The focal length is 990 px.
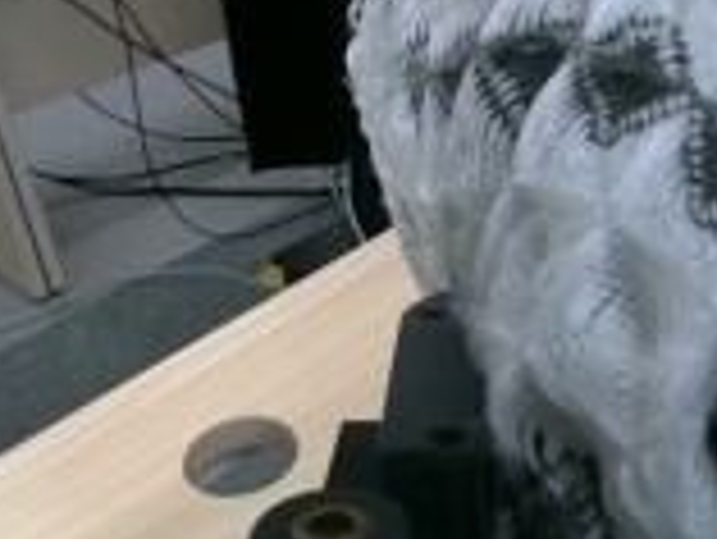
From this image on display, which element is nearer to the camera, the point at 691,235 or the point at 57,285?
the point at 691,235

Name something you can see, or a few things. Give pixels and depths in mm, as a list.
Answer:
- white-and-black knitted cloth (655, 93): 71 mm

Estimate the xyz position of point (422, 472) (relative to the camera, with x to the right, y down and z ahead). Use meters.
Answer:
(0.005, 0.016, 0.076)

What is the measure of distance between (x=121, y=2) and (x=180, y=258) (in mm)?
457

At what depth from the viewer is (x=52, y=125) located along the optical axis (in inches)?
93.99

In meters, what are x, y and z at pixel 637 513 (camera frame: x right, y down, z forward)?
(0.021, 0.018, 0.071)

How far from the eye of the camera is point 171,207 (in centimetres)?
202.2

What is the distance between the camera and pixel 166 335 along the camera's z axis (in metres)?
1.643

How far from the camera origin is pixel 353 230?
187.2 cm

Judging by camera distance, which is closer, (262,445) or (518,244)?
(518,244)

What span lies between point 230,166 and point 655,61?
6.883 feet

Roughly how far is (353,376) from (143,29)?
1.354m

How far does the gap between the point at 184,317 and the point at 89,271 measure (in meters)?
0.259

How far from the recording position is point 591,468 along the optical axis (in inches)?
2.92

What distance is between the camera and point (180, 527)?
40.6cm

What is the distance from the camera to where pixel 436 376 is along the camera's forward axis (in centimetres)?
8.6

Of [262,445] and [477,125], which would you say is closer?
[477,125]

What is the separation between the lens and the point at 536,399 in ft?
0.247
